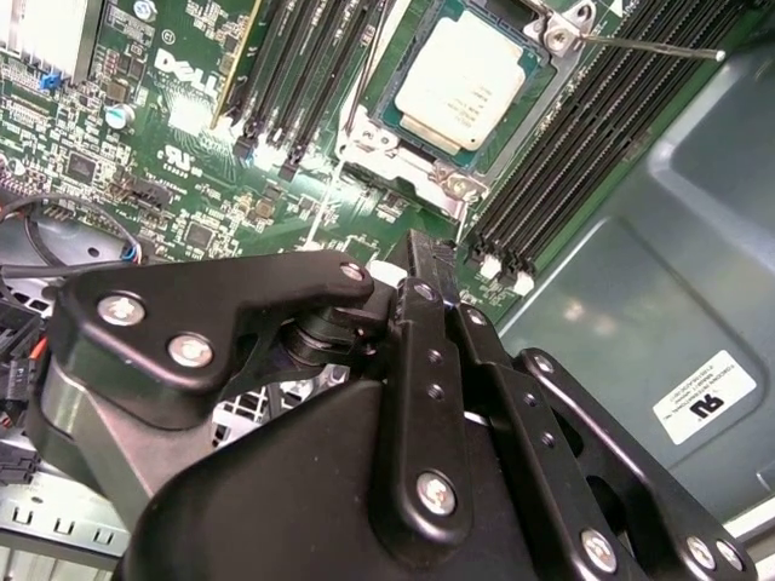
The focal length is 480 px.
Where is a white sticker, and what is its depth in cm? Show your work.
Position in the image: (719, 384)
Endpoints: (664, 425), (741, 367)
Apparent size = √((741 - 664)² + (425 - 367)²) = 96 px
Actual size ≈ 2.9 cm
Distance = focal length · actual size / apparent size = 480 · 2.9 / 96 = 14.5 cm
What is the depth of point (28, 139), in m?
0.209
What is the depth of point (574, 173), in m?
0.219
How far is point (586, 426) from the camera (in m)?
0.106
